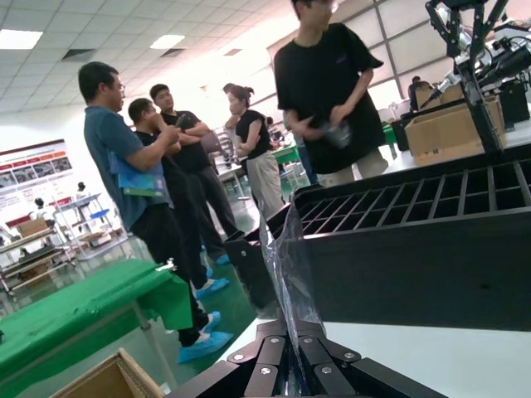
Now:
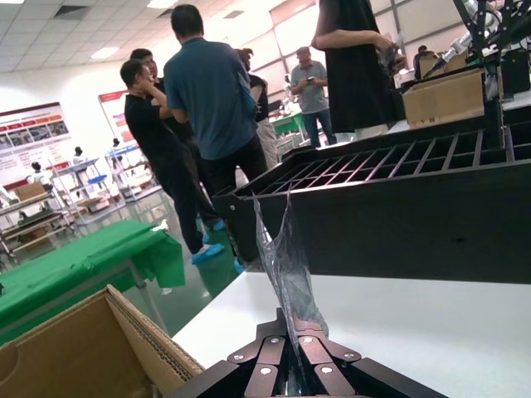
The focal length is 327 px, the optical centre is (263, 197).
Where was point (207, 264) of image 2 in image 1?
[212, 299]
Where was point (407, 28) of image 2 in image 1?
[400, 60]
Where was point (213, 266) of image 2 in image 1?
[218, 301]
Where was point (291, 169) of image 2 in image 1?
[299, 209]
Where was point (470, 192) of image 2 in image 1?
[491, 239]
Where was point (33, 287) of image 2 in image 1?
[35, 334]
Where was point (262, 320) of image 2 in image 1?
hidden
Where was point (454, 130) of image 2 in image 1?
[462, 167]
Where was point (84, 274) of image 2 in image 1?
[88, 319]
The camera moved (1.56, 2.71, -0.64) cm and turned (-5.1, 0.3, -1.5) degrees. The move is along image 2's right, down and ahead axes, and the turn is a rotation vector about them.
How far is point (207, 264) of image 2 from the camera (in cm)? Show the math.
In image 1: (212, 299)
Lens distortion: small
Without the rotation = (212, 299) rotated by (5.1, -0.3, 1.5) degrees = (209, 267)
Disparity in y = 267 - 264 = 3 px, too small to triangulate
Depth by eye ≈ 259.0 cm
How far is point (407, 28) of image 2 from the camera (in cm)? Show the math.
In image 1: (400, 60)
Lens distortion: small
Without the rotation = (400, 60) rotated by (5.1, -0.3, 1.5) degrees = (408, 29)
Disparity in x = 408 - 407 = 1 px, too small to triangulate
Depth by eye ≈ 702.6 cm
